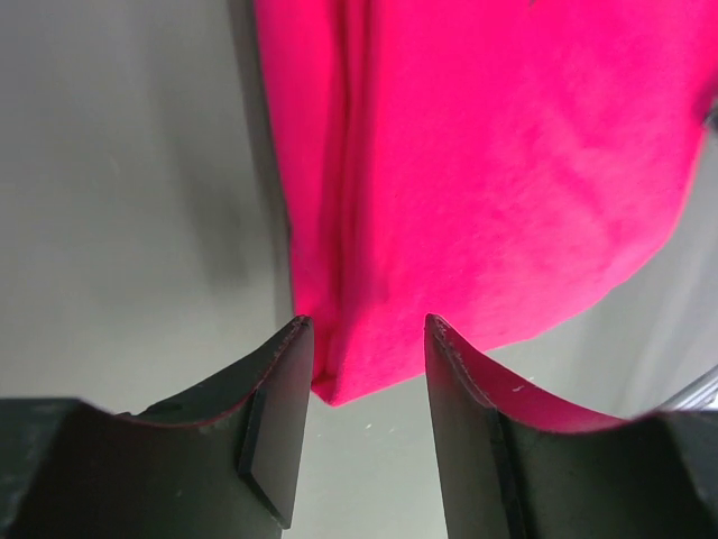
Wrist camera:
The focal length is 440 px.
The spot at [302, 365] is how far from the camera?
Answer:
Somewhere near 0.127 m.
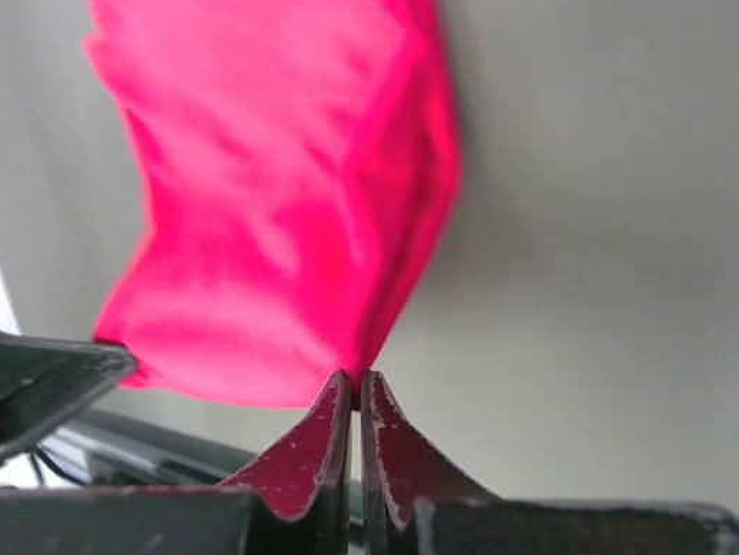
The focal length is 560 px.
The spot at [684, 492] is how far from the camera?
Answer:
Somewhere near 0.175 m.
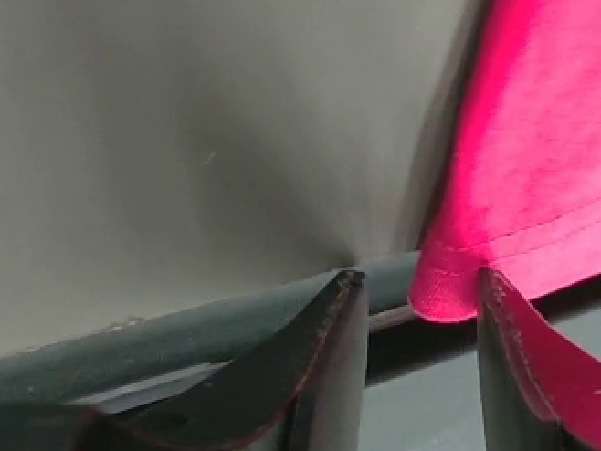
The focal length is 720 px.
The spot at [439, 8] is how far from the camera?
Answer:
Somewhere near 0.110 m.
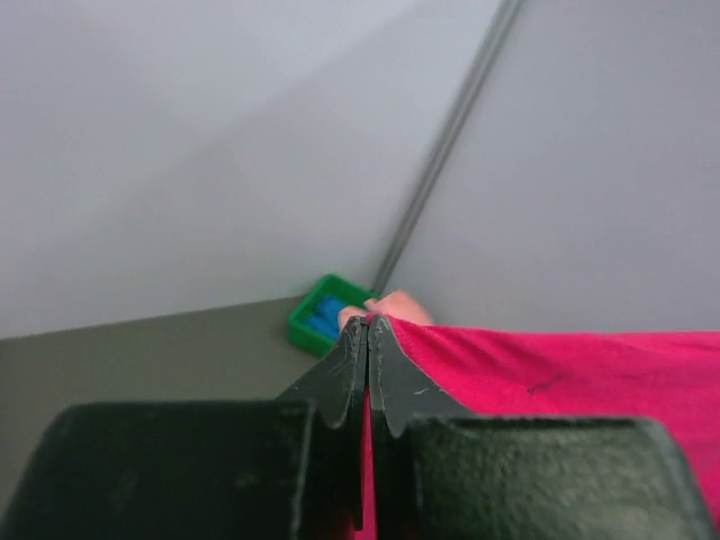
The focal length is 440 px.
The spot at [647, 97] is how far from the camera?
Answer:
Somewhere near 0.769 m.
